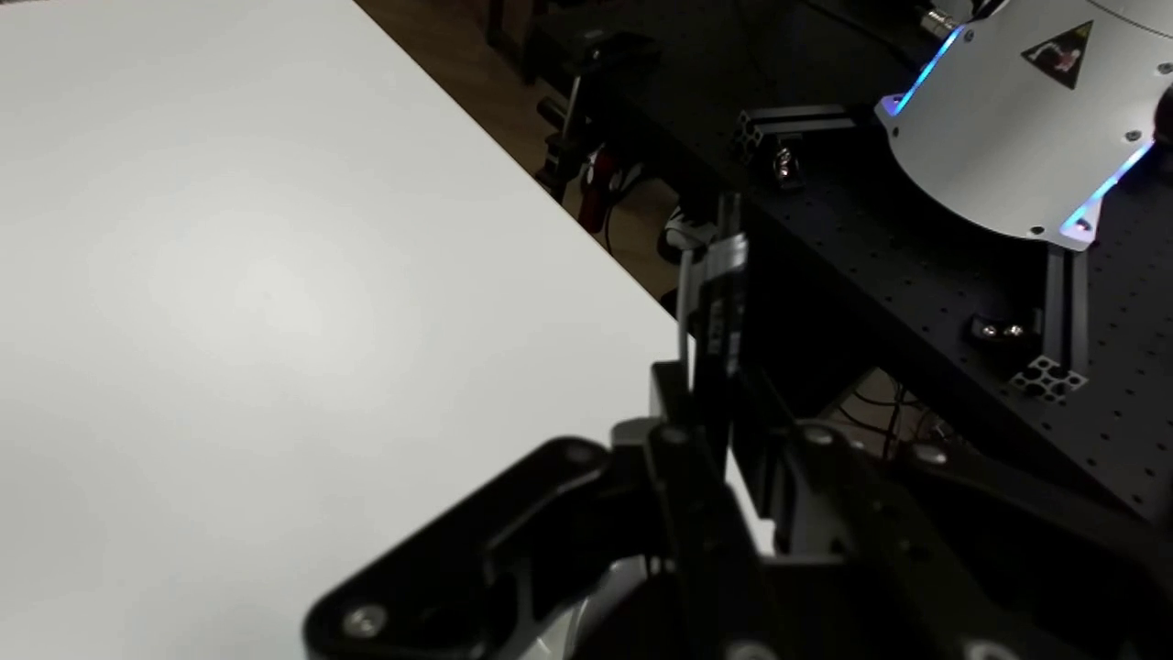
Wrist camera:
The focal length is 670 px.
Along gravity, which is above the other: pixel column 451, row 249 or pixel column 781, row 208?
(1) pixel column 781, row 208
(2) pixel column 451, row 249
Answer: 1
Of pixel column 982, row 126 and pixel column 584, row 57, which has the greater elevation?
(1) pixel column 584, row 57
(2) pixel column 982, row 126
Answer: 2
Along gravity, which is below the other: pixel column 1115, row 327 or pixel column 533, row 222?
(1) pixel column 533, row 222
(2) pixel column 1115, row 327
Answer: 1
